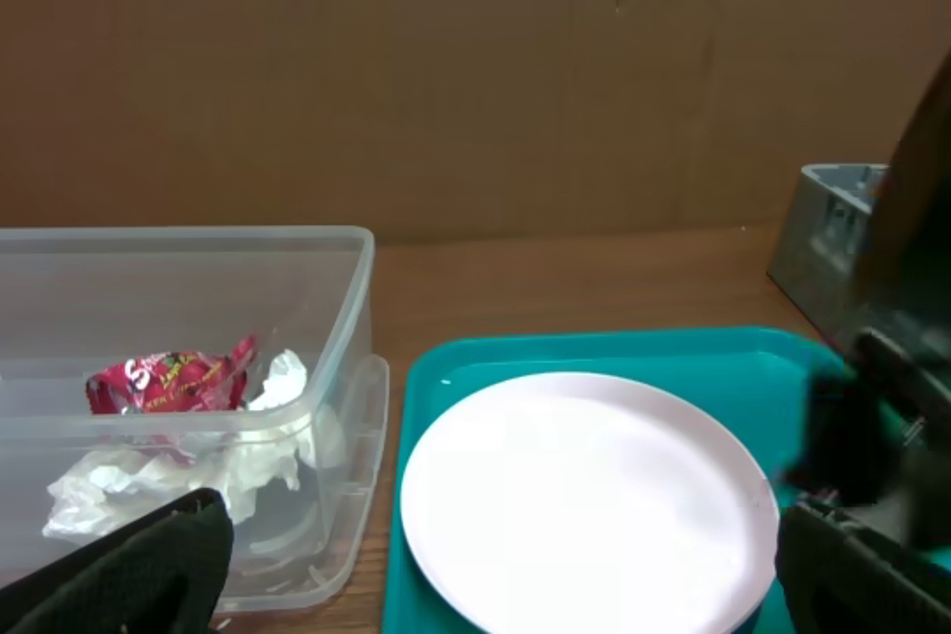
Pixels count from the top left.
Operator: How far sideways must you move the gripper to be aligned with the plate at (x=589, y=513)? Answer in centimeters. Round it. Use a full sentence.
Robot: The lateral move that lines the hand up with the plate at (x=589, y=513) is 4 centimeters right.
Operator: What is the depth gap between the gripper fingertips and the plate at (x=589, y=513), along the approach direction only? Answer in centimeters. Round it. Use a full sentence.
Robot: The forward distance from the fingertips along the gripper's axis to the plate at (x=589, y=513) is 15 centimeters.
